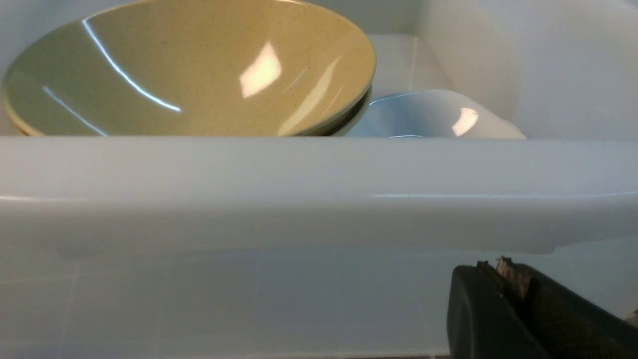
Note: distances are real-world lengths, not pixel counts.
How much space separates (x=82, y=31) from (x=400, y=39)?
404 millimetres

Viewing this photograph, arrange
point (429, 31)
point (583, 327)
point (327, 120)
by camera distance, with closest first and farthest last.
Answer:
point (583, 327) → point (327, 120) → point (429, 31)

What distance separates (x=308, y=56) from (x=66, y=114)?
7.01 inches

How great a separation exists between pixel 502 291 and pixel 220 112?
295 millimetres

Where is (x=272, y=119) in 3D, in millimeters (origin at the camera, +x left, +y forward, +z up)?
(38, 351, 51)

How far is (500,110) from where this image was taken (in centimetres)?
40.1

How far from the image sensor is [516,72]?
0.377 m

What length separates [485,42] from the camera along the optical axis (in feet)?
1.433

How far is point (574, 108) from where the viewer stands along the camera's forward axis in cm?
30.4

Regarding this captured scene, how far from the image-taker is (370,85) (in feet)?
0.878

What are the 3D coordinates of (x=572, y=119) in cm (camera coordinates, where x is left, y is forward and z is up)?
(-17.0, 30.5, 4.4)

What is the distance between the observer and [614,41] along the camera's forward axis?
0.883 feet

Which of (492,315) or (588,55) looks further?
(588,55)

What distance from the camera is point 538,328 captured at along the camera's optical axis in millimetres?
91

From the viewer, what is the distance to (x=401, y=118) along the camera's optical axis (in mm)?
377

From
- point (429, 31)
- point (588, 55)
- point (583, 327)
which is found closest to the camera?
point (583, 327)

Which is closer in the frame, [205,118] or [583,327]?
[583,327]

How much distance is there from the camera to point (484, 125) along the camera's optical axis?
35.8 centimetres

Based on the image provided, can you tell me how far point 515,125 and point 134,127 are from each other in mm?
299

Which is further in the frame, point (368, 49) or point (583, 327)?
point (368, 49)

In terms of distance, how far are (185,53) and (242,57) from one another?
46mm

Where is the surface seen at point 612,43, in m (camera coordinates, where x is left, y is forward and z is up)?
(-0.175, 0.271, 0.085)

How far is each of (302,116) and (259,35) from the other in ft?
0.296
